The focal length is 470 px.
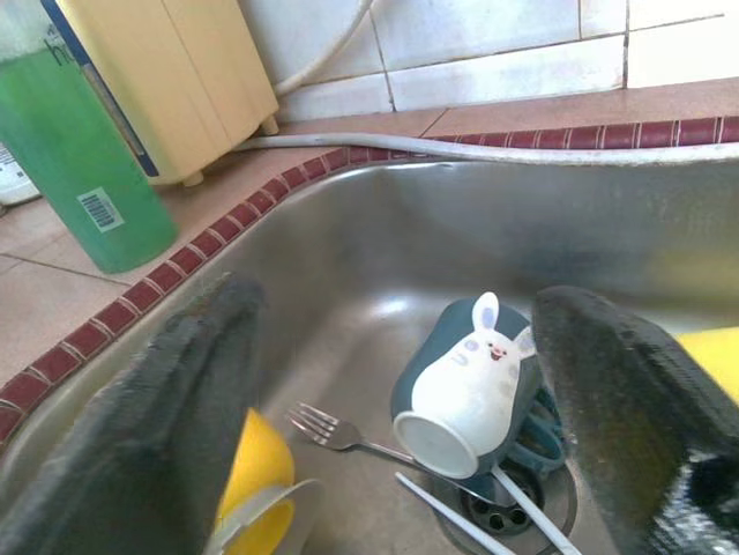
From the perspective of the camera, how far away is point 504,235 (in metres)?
0.344

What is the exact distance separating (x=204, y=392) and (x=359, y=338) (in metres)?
0.348

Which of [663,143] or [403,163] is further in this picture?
[403,163]

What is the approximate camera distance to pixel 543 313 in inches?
3.83

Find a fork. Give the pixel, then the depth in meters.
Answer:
(329, 430), 0.354 meters

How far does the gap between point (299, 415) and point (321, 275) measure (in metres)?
0.114

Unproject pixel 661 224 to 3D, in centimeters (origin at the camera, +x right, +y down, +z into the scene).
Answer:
(17.7, -2.8, 28.2)

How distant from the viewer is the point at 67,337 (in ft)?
0.871

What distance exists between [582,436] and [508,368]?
203 millimetres

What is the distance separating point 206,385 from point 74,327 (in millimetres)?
257

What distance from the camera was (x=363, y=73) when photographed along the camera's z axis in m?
0.426

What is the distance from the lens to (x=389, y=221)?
383 millimetres

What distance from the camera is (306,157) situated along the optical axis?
0.400m

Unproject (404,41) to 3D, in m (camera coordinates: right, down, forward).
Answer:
(0.029, -0.193, 0.389)

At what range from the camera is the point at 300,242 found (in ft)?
1.240

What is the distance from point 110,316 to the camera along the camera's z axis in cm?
27.8

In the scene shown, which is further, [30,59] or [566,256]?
[566,256]

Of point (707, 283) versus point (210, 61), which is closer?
point (707, 283)
